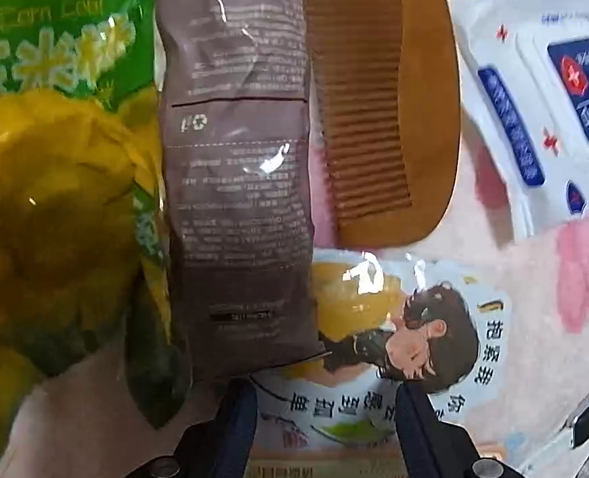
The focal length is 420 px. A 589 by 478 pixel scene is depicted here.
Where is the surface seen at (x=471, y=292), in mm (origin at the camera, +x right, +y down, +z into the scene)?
(59, 17, 130)

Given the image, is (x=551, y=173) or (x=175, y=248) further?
(x=551, y=173)

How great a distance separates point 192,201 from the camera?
9.0cm

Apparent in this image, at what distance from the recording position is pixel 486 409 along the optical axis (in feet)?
0.43

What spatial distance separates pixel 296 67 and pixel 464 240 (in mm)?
78

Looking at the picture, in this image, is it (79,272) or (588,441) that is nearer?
(79,272)

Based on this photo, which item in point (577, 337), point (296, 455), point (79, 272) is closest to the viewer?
point (79, 272)

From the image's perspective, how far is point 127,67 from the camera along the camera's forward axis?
0.09 meters

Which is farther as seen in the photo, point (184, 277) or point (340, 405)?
point (340, 405)

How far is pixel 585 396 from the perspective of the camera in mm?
149

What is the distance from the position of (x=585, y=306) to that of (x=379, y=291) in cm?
10.4

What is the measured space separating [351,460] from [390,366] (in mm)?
33

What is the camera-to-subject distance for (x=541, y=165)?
0.12 meters

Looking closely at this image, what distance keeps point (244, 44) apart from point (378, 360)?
0.10 meters

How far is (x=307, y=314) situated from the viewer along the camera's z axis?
107 millimetres

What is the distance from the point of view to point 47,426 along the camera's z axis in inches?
3.50

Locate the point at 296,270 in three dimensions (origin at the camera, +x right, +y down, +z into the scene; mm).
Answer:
(1, 8, 102)

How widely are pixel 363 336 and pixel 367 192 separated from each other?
4.2 cm

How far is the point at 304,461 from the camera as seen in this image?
113 millimetres

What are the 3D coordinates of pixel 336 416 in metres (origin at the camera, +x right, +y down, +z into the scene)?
(0.012, 0.053, 0.116)

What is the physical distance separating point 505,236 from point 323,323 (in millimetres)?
73

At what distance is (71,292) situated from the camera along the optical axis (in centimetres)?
7.5

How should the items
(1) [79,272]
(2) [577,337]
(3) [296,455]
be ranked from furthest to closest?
1. (2) [577,337]
2. (3) [296,455]
3. (1) [79,272]
